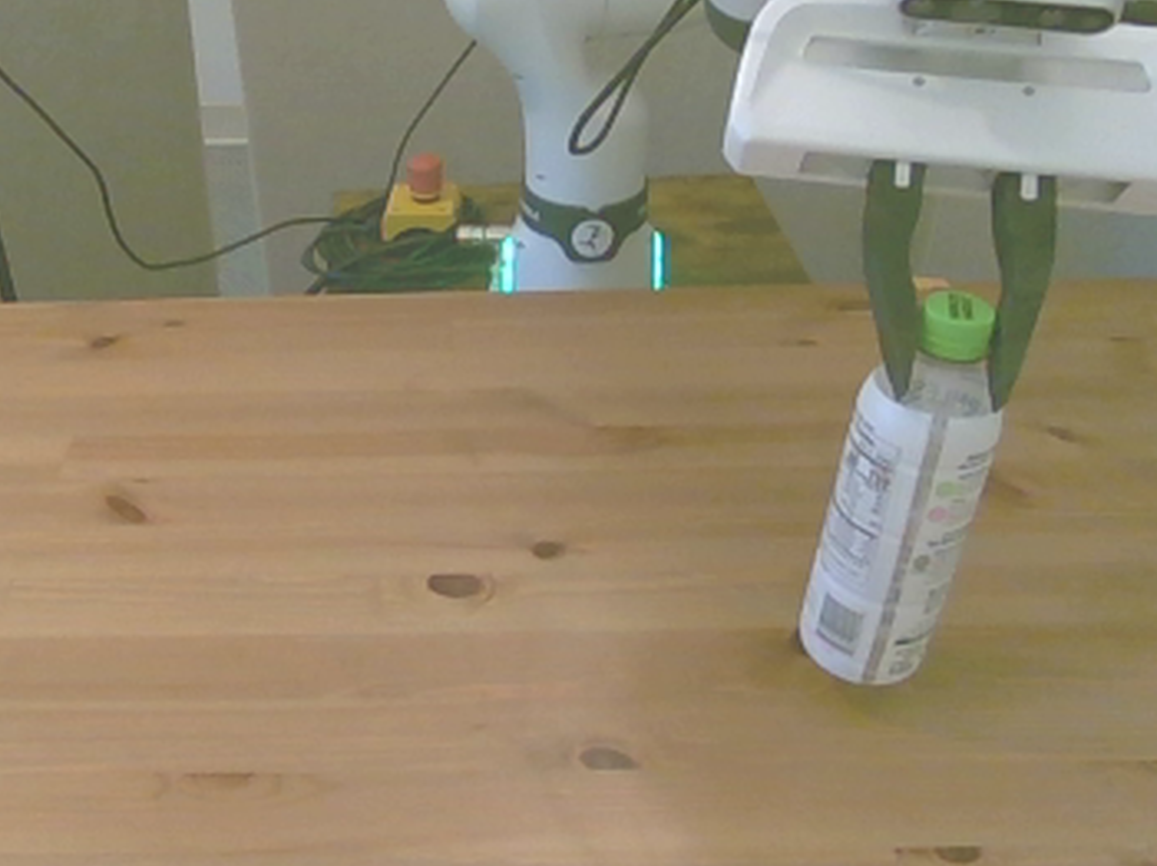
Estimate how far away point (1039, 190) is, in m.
0.532
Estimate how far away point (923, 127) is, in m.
0.539
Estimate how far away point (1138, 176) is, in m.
0.525
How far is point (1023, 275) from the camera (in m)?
0.522
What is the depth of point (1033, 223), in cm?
52.8
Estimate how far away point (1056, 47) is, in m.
0.543
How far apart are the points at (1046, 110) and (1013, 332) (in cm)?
9.8
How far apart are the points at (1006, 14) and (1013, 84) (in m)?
0.029
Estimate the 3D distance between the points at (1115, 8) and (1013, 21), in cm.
6.0
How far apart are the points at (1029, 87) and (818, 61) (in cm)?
8.6
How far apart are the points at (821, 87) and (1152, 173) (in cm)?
13.5
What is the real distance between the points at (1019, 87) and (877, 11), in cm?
6.7
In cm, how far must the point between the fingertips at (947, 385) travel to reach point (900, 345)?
2.6
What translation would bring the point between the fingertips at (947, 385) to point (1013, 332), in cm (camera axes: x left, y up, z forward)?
-2.3, 2.1, -0.8
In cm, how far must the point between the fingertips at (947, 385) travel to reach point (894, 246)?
6.1
